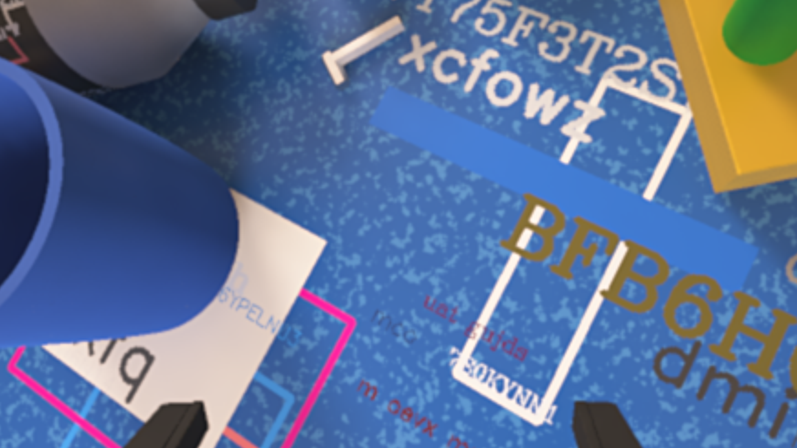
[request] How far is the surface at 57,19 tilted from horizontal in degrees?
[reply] roughly 41 deg
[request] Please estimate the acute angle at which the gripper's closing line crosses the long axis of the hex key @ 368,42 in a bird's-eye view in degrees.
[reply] roughly 27 deg
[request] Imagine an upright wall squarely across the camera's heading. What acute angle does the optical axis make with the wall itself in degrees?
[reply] roughly 19 deg
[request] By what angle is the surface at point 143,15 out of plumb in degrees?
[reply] roughly 27 deg
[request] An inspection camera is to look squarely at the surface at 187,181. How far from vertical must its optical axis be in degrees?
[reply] roughly 87 deg
